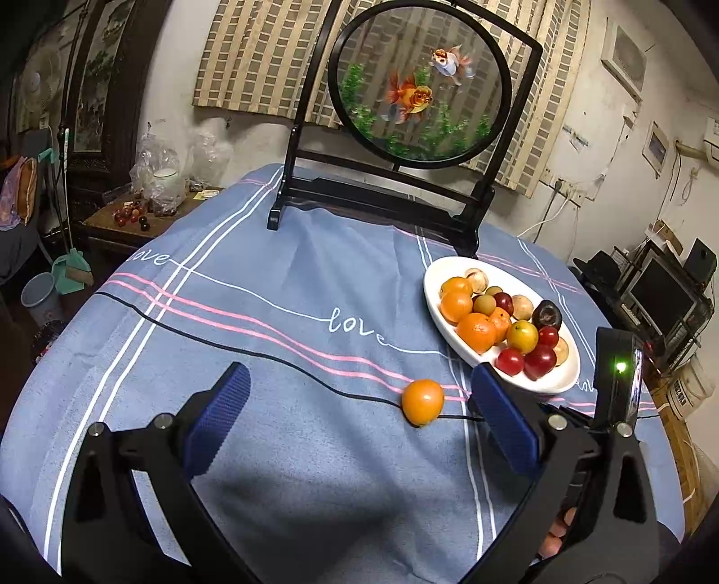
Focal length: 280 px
[request] The spot at <535, 131> is how far from the camera (cm)? Number only.
[reply] 79.1
[request] Measure the straight-line distance from the spot at <475, 331> to the spot at <535, 131>. Give it in cm. Number only.
[reply] 101.1
[request] is the spot at <240, 431> nearer to camera compared to the spot at <340, 504>
Yes or no?
[reply] No
[request] Distance of the spot at <172, 371> from the lens (cm)? Number only.
[reply] 17.0
[request] Is the camera closer to the spot at <306, 423> than to the spot at <315, 472>? Yes or no?
[reply] No
[request] What depth would a depth sensor at the camera report for the spot at <475, 331> (cm)? Number only.
[reply] 26.2
